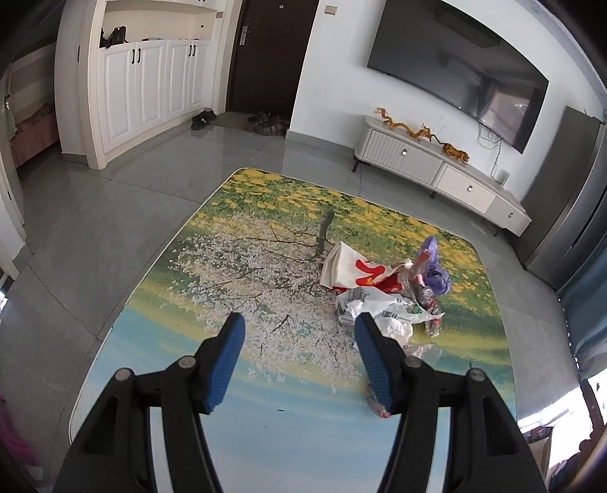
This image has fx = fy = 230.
Q1. From the camera, how far is point (x=233, y=406) in cm?
A1. 17.9cm.

Q2. Give the 3D distance separating point (x=393, y=324) and point (x=446, y=160). [cm]
A2. 167.0cm.

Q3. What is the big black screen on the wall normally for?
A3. Watching shows and films.

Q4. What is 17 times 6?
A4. 17 times 6 is 102.

Q5. Has the table at (x=213, y=266) got more than 60cm of space between it and the camera? Reply YES or NO.
A5. NO.

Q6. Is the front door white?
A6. No, it's dark brown.

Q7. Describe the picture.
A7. Two black gripper arms with blue pads reach over a table with a tree-and-flowers print and a pile of plastic bags, in a grey-tiled living room.

Q8. What's the spatial distance between the table at (x=213, y=266) and point (x=207, y=348) in cm?
A8. 21.8cm.

